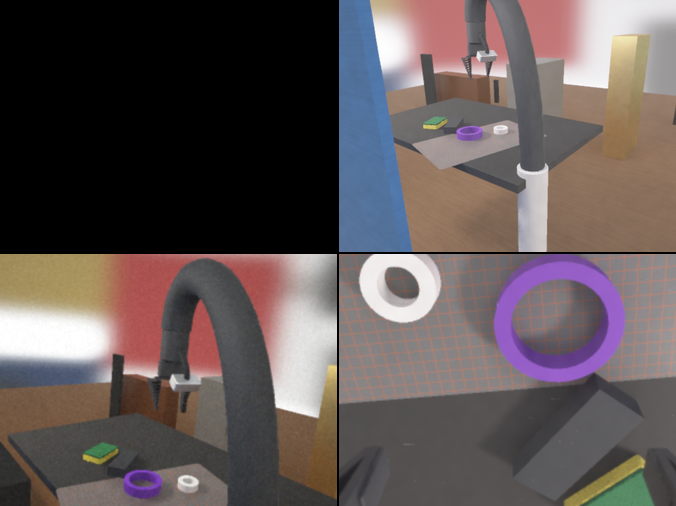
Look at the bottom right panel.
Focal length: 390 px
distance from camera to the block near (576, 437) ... 349 mm.
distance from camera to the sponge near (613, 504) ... 397 mm.
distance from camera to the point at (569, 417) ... 341 mm.
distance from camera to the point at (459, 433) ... 388 mm.
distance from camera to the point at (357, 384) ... 361 mm.
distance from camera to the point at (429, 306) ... 299 mm.
